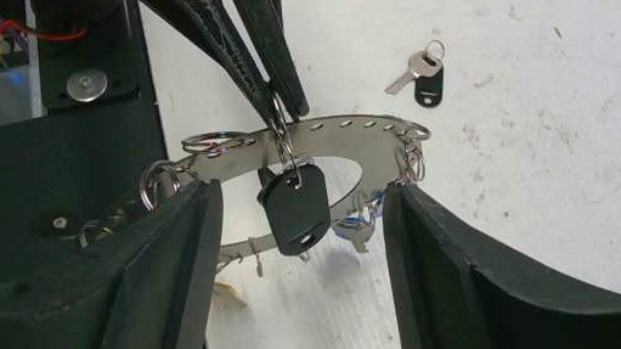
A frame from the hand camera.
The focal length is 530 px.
On screen, relative to the silver key, is the black tag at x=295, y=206 up or down?
down
Is the black tag at a larger or smaller distance from the camera than the silver key? Say farther or closer.
closer
To reach the silver key, which way would the black tag need to slide across the image, right or left?
right
Is the 5 cm opening of the gripper too small for the black tag?
No
